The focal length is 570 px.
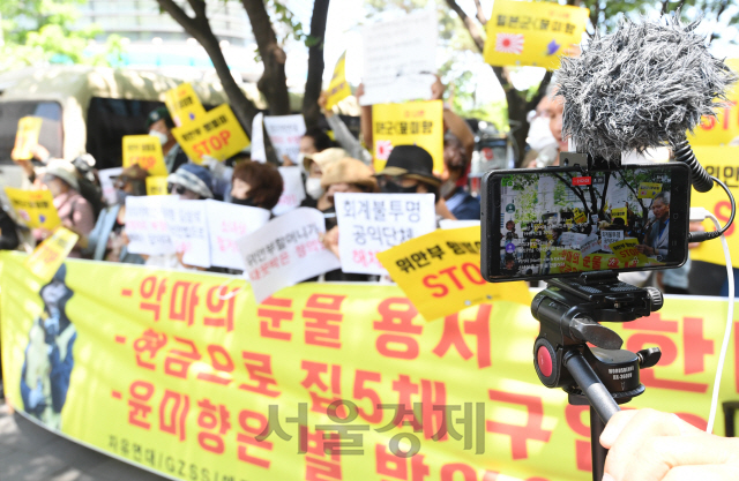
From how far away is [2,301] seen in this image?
13.1 ft

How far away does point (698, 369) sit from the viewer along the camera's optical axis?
1.75 m

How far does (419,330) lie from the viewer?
215 centimetres

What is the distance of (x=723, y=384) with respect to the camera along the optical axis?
1.71m

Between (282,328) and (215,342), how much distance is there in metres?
0.42

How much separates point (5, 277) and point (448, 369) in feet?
11.1

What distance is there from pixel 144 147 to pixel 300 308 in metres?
2.38

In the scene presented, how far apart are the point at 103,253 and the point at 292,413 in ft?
7.48

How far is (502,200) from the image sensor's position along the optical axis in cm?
98

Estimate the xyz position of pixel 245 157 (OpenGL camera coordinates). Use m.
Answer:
(-1.21, 0.81, -5.59)

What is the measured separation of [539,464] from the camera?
1.91 meters

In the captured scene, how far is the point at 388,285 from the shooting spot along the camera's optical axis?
2303 mm

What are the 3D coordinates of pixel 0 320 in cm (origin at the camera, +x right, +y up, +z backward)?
(-263, -57, -410)

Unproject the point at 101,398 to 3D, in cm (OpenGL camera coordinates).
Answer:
(-148, -87, -317)

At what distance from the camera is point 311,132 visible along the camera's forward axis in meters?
4.03

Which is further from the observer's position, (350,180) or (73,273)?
(73,273)

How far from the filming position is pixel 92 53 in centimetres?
2122

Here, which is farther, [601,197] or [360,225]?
[360,225]

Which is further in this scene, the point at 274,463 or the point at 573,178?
the point at 274,463

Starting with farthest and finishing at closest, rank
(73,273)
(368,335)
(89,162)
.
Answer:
(89,162), (73,273), (368,335)

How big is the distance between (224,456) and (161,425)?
0.45 metres

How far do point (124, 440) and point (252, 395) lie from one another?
973 mm

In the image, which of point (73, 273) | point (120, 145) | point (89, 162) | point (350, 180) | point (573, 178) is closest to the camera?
point (573, 178)
